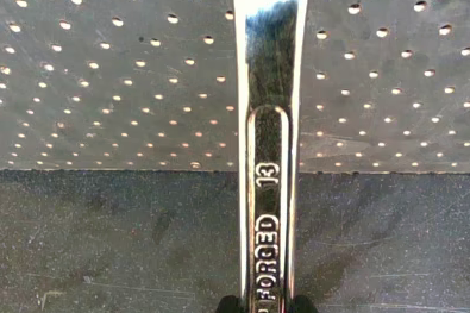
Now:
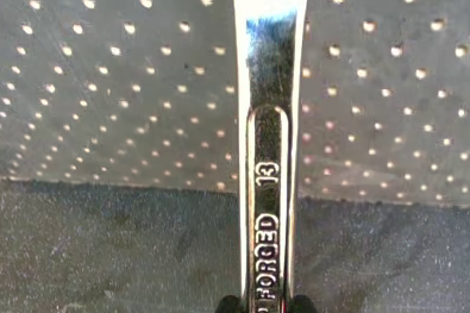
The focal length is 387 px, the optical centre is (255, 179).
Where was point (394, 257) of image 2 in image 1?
[372, 227]
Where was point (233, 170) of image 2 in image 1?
[207, 149]
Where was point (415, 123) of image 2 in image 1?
[382, 87]
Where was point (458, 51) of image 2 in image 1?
[417, 6]
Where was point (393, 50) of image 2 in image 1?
[350, 9]
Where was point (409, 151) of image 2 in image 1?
[380, 118]
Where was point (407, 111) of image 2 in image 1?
[372, 74]
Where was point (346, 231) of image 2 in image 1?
[324, 204]
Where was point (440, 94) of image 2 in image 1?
[404, 54]
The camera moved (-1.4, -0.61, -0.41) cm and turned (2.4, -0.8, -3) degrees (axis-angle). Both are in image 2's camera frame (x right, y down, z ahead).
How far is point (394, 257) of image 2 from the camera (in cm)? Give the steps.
Match in image 1: (372, 227)
Lens distortion: small
Without the rotation = (372, 227) rotated by (-2.4, 0.8, 3) degrees = (376, 250)
Shift in x = 376 - 394 = -18 px
Pixels from centre = 376 - 255 = 121 px
Depth = (focal length × move right - pixels from centre × move ahead) / shift = (387 × (-1.4) - 121 × (-0.41)) / (-18) = (-541.8 - (-49.61)) / (-18) = -492.19 / (-18) = 27.3 cm
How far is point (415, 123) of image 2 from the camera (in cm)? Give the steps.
Match in image 1: (382, 87)
Lens distortion: small
Without the rotation = (382, 87) rotated by (-2.4, 0.8, 3) degrees = (391, 110)
Shift in x = 391 - 415 = -24 px
Pixels from centre = 391 - 255 = 136 px
Depth = (focal length × move right - pixels from centre × move ahead) / shift = (387 × (-1.4) - 136 × (-0.41)) / (-24) = (-541.8 - (-55.76)) / (-24) = -486.04 / (-24) = 20.3 cm
